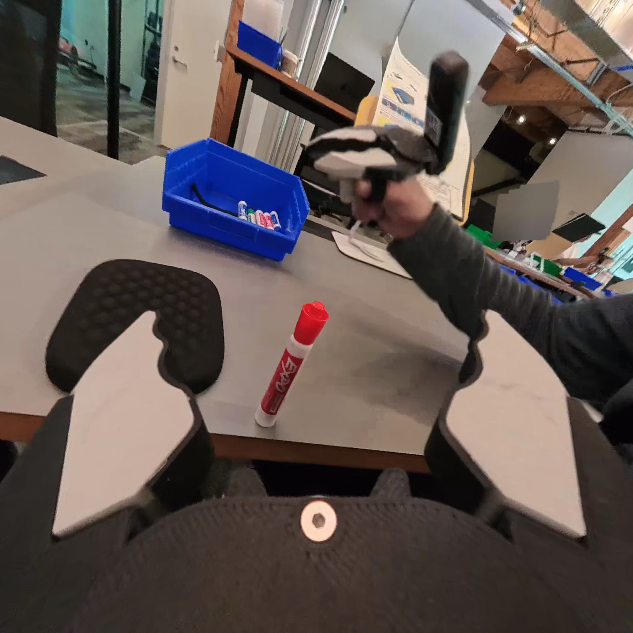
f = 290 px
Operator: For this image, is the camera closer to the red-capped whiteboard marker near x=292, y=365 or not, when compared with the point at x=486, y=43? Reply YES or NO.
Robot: YES
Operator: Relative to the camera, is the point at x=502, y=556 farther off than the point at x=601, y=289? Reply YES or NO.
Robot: NO
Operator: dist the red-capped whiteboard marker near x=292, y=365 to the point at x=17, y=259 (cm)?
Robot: 30 cm
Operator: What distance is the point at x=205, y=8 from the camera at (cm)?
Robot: 306 cm
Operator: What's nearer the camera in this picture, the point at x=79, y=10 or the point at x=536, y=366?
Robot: the point at x=536, y=366
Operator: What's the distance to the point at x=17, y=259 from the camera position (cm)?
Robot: 28 cm
